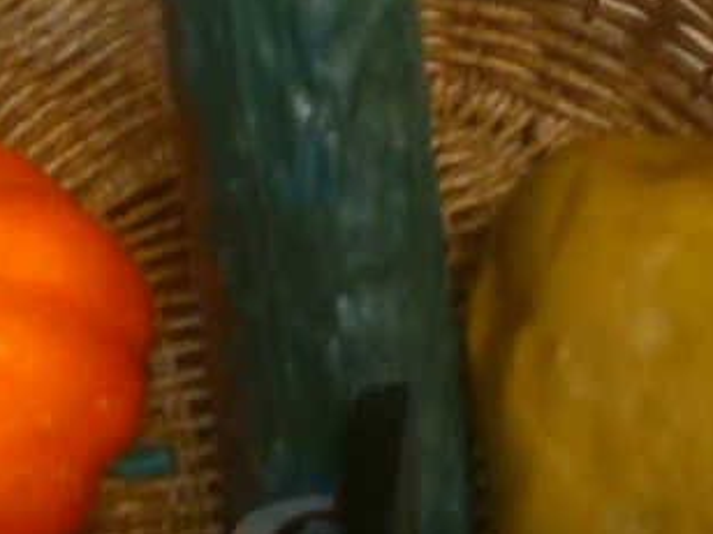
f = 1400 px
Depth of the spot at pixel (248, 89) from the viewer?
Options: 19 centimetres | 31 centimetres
19 centimetres
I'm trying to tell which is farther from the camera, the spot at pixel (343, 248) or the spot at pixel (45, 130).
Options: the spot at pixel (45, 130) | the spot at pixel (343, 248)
the spot at pixel (45, 130)
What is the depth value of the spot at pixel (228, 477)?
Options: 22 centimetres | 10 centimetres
22 centimetres
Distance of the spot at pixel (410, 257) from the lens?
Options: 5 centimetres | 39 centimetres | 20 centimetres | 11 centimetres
20 centimetres
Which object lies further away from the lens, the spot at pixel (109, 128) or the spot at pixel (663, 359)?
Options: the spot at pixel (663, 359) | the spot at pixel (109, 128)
the spot at pixel (109, 128)
